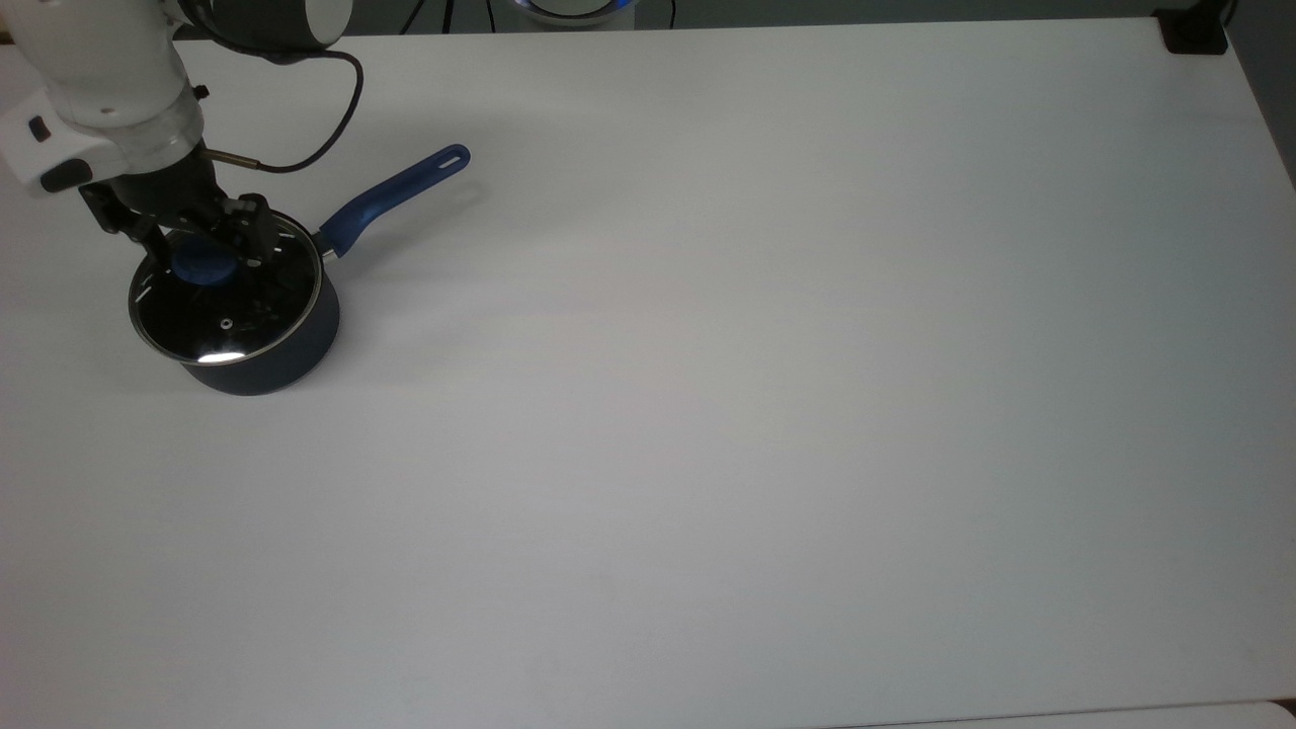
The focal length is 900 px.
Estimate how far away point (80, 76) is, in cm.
55.5
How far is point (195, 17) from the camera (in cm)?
59.7
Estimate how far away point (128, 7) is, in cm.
54.2
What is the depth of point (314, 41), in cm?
60.2
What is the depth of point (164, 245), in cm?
80.2
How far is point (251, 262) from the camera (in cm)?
78.2
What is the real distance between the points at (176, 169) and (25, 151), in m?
0.091
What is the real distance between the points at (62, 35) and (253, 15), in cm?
10.7
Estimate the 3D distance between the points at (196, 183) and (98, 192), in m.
0.100
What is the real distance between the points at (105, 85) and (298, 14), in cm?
12.7
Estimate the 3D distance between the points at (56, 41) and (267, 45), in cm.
11.7
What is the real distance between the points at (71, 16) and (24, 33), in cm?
3.4
